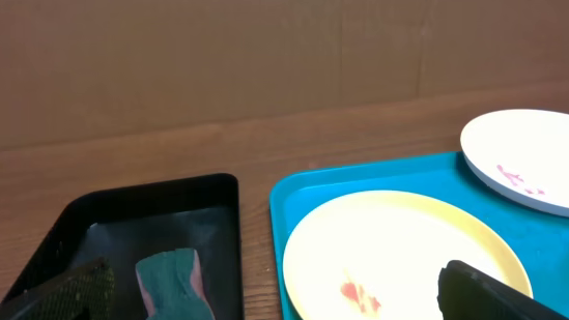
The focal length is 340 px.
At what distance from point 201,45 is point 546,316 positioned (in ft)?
1.869

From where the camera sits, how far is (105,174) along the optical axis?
48.8cm

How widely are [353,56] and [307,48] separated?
85 millimetres

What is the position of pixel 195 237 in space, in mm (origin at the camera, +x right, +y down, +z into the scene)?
(-94, 82, 352)

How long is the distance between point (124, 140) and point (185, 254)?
37.1 centimetres

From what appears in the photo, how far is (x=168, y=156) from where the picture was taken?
518 mm

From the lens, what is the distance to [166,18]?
20.83 inches

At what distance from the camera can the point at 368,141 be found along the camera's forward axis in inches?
19.81

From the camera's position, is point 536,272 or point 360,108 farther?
point 360,108

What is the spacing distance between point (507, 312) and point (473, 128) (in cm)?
40.9

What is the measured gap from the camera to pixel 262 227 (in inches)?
14.23

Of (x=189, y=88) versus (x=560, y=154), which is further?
(x=189, y=88)

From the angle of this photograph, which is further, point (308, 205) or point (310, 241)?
point (308, 205)

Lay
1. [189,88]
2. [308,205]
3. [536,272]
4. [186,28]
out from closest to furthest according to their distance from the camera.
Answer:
[536,272] → [308,205] → [186,28] → [189,88]

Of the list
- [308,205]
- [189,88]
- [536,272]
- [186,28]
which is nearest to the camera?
[536,272]

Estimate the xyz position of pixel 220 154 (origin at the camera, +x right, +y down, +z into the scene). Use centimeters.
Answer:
(-9.8, -0.8, 51.0)

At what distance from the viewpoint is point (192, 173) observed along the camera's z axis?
1.539 feet

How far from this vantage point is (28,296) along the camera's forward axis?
0.219 ft

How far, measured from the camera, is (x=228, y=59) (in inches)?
22.46

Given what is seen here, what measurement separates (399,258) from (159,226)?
0.829 ft

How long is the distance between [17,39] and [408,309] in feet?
2.164

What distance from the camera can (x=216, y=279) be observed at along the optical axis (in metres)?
0.303

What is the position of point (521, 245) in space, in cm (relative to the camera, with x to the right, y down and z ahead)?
(21.3, 7.7, 30.4)
